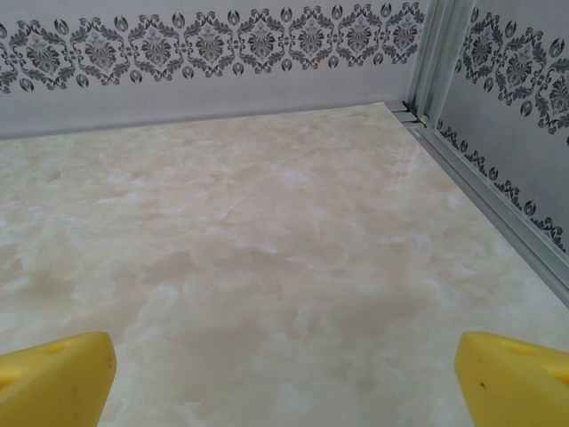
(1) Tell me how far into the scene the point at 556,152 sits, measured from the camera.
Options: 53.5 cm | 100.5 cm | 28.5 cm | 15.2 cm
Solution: 28.5 cm
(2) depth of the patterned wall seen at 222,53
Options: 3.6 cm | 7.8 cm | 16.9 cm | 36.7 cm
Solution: 36.7 cm
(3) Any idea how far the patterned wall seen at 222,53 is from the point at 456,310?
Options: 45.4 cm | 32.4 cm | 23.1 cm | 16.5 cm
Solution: 32.4 cm
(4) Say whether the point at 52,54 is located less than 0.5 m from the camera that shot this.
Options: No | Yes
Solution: Yes
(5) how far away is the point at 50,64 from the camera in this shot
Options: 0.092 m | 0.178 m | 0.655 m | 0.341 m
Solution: 0.341 m
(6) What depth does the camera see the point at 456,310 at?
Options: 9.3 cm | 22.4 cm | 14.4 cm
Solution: 22.4 cm
